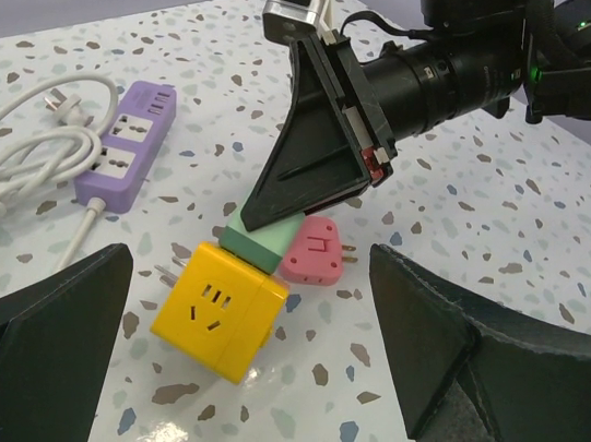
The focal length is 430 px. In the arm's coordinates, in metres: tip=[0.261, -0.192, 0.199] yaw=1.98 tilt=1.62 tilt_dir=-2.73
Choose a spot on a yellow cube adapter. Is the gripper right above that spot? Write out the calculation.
Yellow cube adapter: at (220, 310)
Where the gripper would land: (218, 374)
Offset right in the image ~ -0.003 m
Offset up in the image ~ 0.028 m
Image right, in the arm's axes = (cos(yaw), sin(yaw)) = (cos(1.98), sin(1.98)) = (-0.398, 0.917)
Image up, in the arm's axes = (-sin(yaw), cos(yaw)) = (-0.917, -0.398)
Move = offset right * image right + offset up * image up = -0.003 * (-0.398, 0.917) + 0.028 * (-0.917, -0.398) = (-0.024, -0.014) m
Goal = tip + move = (0.261, -0.192) + (-0.024, -0.014) = (0.237, -0.206) m
Length of the move = sqrt((-0.024)**2 + (-0.014)**2) = 0.028 m
Lined up (within 0.02 m)? 0.028 >= 0.02, so no
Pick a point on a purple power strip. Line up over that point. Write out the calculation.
Purple power strip: at (132, 141)
Where the gripper would land: (218, 374)
Offset right in the image ~ -0.094 m
Offset up in the image ~ 0.222 m
Image right, in the arm's axes = (cos(yaw), sin(yaw)) = (cos(1.98), sin(1.98)) = (-0.398, 0.917)
Image up, in the arm's axes = (-sin(yaw), cos(yaw)) = (-0.917, -0.398)
Move = offset right * image right + offset up * image up = -0.094 * (-0.398, 0.917) + 0.222 * (-0.917, -0.398) = (-0.166, -0.175) m
Goal = tip + move = (0.261, -0.192) + (-0.166, -0.175) = (0.095, -0.367) m
Length of the move = sqrt((-0.166)**2 + (-0.175)**2) = 0.241 m
Lined up before moving (within 0.02 m)? 0.241 >= 0.02, so no
